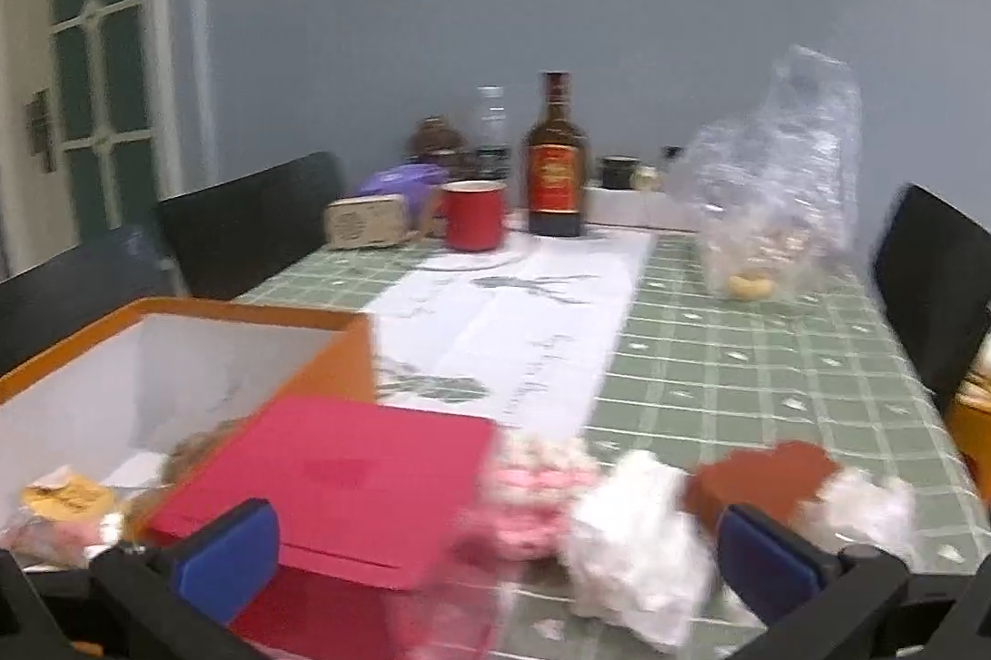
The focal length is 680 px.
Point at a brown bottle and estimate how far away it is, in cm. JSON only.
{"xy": [558, 153], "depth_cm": 98.9}
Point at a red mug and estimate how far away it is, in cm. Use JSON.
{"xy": [472, 207], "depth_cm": 94.0}
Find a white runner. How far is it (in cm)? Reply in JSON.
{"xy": [508, 334], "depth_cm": 69.8}
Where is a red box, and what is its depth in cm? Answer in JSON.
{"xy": [386, 576], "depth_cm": 21.8}
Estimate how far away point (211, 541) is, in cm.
11.2
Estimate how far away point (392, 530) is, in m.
0.242
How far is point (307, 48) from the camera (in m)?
1.208
